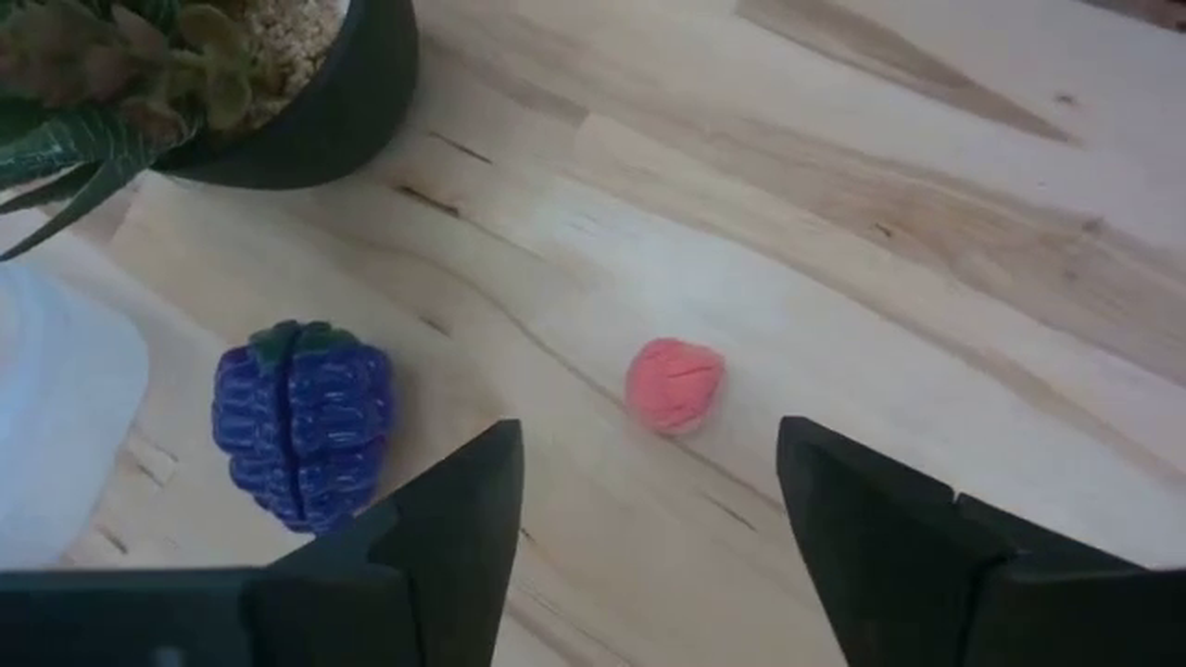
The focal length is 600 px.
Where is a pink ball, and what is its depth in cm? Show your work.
Pixel: (677, 369)
Edge pixels: (653, 428), (688, 342)
Size in pixels = sqrt((688 - 653)^2 + (428 - 342)^2) = 93 px
Real size ≈ 2.6 cm
Distance = focal length * real size / size in pixels = 600 * 2.6 / 93 = 16.8 cm
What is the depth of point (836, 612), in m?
0.086
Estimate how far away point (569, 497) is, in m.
0.182
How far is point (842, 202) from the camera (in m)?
0.177
